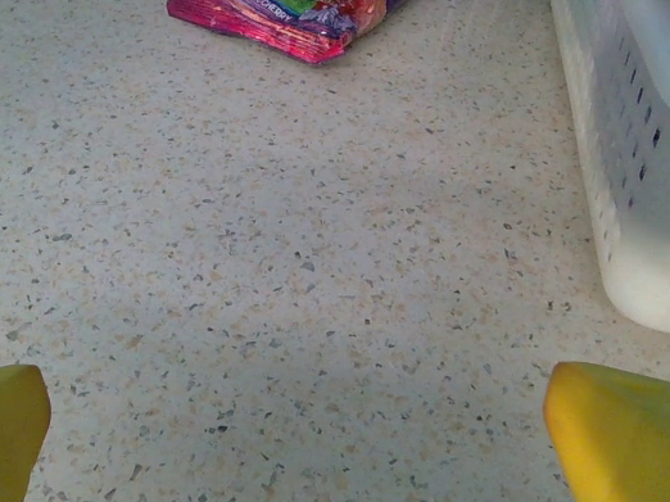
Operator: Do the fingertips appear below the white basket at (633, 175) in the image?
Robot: yes
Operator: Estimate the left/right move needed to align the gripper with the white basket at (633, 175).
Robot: right: 10.9cm
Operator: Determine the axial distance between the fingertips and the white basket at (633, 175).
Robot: 8.0cm
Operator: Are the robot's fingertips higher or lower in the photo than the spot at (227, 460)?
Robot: higher
